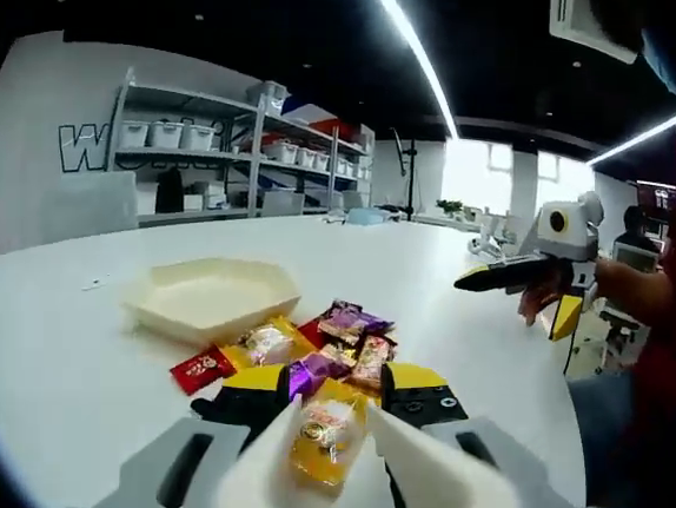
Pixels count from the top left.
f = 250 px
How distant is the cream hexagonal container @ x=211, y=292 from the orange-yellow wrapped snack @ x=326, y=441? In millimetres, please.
250 mm
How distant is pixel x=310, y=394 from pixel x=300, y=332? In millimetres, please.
76 mm
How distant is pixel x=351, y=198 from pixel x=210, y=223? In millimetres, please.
2685 mm
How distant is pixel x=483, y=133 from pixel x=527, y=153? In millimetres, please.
1142 mm
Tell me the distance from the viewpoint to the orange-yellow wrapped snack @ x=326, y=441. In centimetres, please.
10.3 cm
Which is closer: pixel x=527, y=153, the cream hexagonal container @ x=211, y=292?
The cream hexagonal container @ x=211, y=292
